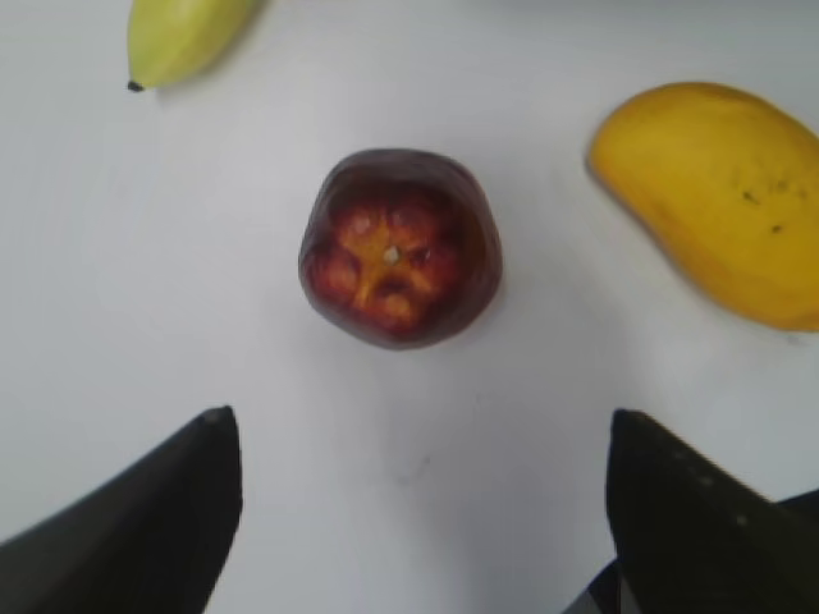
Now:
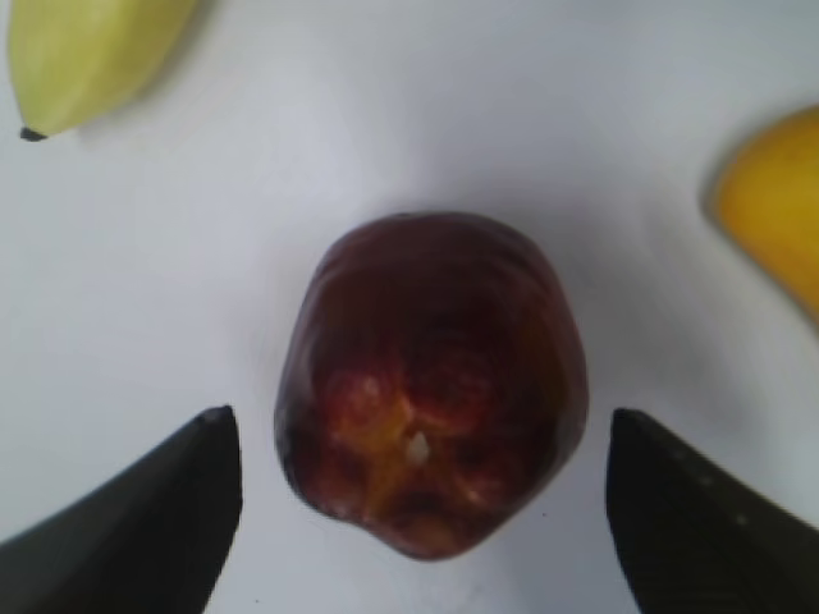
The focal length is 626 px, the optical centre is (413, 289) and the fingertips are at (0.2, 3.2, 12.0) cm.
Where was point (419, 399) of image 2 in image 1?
[394, 227]
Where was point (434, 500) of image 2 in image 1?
[401, 287]
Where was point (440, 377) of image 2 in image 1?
[407, 213]
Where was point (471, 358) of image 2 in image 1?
[426, 204]
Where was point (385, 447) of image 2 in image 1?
[372, 254]
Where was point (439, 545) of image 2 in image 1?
[404, 315]
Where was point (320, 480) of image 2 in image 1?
[332, 269]
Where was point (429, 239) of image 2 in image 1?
[395, 153]
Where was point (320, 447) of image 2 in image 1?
[333, 251]
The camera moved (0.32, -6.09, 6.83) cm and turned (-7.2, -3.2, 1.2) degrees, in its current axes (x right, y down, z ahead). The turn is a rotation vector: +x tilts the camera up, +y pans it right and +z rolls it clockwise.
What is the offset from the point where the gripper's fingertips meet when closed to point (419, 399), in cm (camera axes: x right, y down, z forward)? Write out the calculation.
Match in image 1: (394, 227)
Lens distortion: small
With the camera's turn undone = (394, 227) rotated by (7.2, 3.2, -1.2) degrees = (427, 146)
Disparity in y = 146 − 399 = -253 px
Pixels from centre = 146 − 289 = -143 px
Depth = (focal length × move down − pixels from centre × move ahead) ÷ disparity = (626 × (-6.09) − (-143) × 6.83) ÷ (-253) = (-3812.34 − (-976.69)) ÷ (-253) = -2835.65 ÷ (-253) = 11.2 cm
Right of the camera = (x − centre x) × depth ÷ focal length = (419 − 413) × 11.2 ÷ 626 = 0.1 cm
Down from the camera = (y − centre y) × depth ÷ focal length = (399 − 289) × 11.2 ÷ 626 = 2.0 cm
From the fingertips = (right, down, depth) − fingertips = (0.1, 2.0, 11.2) − (0.2, 3.2, 12.0) = (-0.1, -1.2, -0.8) cm
Would the fingertips close on that exact spot? maybe
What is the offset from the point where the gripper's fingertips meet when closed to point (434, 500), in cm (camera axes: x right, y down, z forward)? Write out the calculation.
Match in image 1: (401, 287)
Lens distortion: small
With the camera's turn undone = (401, 287) rotated by (7.2, 3.2, -1.2) degrees = (435, 208)
Disparity in y = 208 − 500 = -292 px
Pixels from centre = 208 − 289 = -81 px
Depth = (focal length × move down − pixels from centre × move ahead) ÷ disparity = (626 × (-6.09) − (-81) × 6.83) ÷ (-292) = (-3812.34 − (-553.23)) ÷ (-292) = -3259.11 ÷ (-292) = 11.2 cm
Right of the camera = (x − centre x) × depth ÷ focal length = (434 − 413) × 11.2 ÷ 626 = 0.4 cm
Down from the camera = (y − centre y) × depth ÷ focal length = (500 − 289) × 11.2 ÷ 626 = 3.8 cm
From the fingertips = (right, down, depth) − fingertips = (0.4, 3.8, 11.2) − (0.2, 3.2, 12.0) = (0.2, 0.6, -0.8) cm
Would the fingertips close on that exact spot? yes
